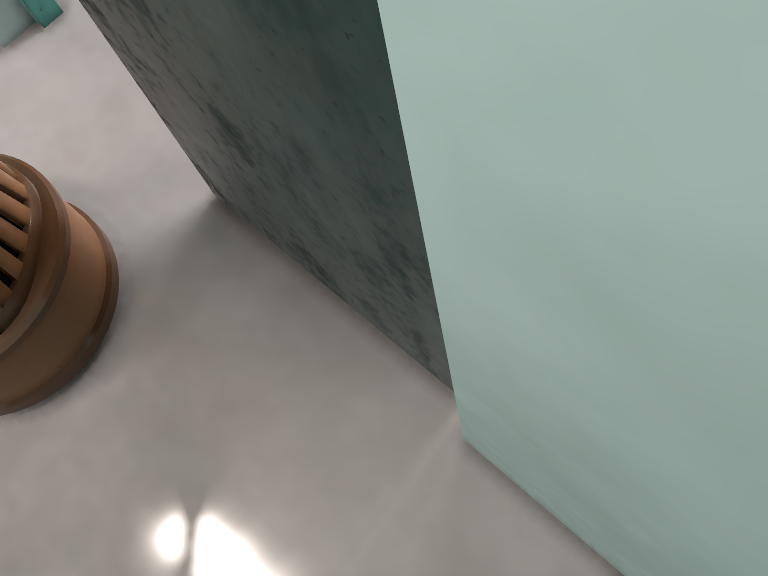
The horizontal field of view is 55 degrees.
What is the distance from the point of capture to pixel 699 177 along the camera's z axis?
13.44 inches

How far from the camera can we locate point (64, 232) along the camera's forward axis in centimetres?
165.0

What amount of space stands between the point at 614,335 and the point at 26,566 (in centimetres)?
157.8

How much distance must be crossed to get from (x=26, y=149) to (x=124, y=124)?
0.30 meters

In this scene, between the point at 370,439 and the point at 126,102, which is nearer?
the point at 370,439

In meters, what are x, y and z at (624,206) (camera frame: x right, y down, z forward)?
(0.134, -0.045, 0.407)

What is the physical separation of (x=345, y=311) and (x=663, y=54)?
1.50 m

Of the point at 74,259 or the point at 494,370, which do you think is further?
the point at 74,259

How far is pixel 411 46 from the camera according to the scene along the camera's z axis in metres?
0.44

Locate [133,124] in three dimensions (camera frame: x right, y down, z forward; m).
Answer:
(-0.717, -0.468, 2.092)

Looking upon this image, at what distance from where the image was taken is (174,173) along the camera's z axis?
2.01 meters

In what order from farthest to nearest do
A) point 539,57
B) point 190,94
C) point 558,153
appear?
point 190,94, point 558,153, point 539,57

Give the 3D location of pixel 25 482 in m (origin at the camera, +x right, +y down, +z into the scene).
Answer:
(-0.845, 0.458, 1.721)

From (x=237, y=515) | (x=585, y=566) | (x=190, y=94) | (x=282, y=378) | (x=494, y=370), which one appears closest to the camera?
(x=494, y=370)

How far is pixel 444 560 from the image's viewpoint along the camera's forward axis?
1.53 m

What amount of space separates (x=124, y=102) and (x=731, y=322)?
2036mm

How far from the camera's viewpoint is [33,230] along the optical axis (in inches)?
63.63

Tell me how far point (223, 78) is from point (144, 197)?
1046 millimetres

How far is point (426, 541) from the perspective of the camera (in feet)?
5.08

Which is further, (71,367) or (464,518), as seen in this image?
(71,367)

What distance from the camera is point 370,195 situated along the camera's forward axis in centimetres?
96.2

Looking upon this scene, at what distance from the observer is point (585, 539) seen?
4.827 feet

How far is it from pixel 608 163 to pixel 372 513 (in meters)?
1.33
